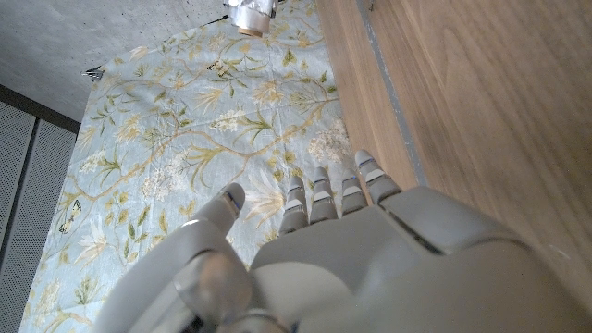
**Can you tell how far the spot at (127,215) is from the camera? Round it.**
Maybe 50 centimeters.

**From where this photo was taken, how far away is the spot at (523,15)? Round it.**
Estimated at 11 centimeters.

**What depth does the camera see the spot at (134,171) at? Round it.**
Maybe 55 centimeters.

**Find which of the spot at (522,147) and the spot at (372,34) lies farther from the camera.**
The spot at (372,34).

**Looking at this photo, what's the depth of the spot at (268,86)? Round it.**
62 centimeters, roughly.

